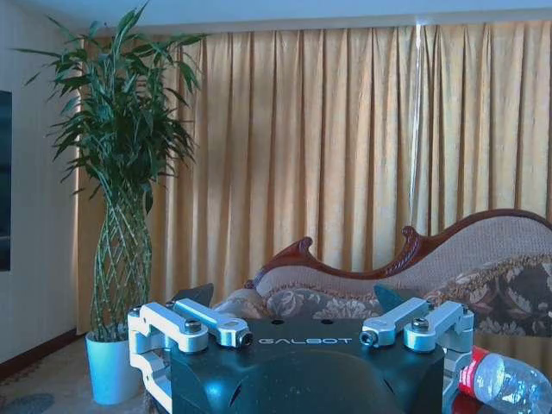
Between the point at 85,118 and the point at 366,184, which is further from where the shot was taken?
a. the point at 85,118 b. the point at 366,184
b.
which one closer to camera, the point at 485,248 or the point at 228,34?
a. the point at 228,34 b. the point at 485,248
b.
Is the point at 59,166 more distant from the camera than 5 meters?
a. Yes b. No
b.
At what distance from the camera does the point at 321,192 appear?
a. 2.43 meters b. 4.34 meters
a.
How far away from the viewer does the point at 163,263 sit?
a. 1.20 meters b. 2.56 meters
b.
